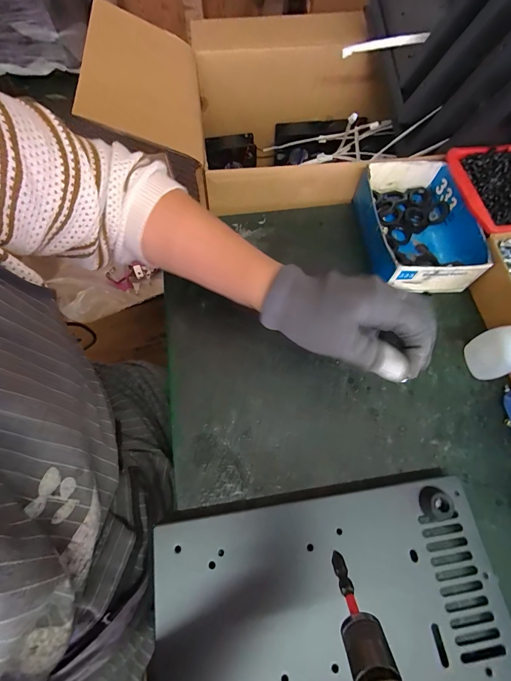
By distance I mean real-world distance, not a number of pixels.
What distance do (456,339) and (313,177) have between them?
261mm

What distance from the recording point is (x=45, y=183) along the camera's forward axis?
216mm

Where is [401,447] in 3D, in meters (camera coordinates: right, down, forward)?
(0.141, 0.103, 0.298)

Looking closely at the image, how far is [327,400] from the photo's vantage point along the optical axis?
315 mm

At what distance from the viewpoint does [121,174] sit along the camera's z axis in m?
0.263

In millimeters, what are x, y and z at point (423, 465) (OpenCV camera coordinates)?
(159, 118, 292)

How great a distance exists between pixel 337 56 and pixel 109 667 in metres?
0.893

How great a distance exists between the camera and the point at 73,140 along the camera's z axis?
9.25 inches

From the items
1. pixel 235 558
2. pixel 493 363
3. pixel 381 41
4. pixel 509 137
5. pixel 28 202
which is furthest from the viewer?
pixel 381 41

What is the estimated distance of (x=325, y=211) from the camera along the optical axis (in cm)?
42.0

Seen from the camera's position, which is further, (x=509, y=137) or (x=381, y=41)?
(x=381, y=41)

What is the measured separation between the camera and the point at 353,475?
0.288m

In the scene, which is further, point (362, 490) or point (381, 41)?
point (381, 41)

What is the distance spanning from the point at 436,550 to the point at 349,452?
97 millimetres

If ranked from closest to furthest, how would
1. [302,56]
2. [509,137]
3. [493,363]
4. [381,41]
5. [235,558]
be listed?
[235,558] < [493,363] < [509,137] < [381,41] < [302,56]

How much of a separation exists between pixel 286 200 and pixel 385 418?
0.982 ft

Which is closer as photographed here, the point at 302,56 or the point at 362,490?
the point at 362,490

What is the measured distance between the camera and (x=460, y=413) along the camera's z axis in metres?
0.312

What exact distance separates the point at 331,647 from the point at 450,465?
0.181 metres

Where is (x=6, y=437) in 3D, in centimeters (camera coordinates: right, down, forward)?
(-14.5, 5.7, 17.9)

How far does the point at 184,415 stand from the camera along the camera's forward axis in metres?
0.307

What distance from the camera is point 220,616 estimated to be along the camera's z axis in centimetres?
23.5

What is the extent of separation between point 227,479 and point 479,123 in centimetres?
50.1
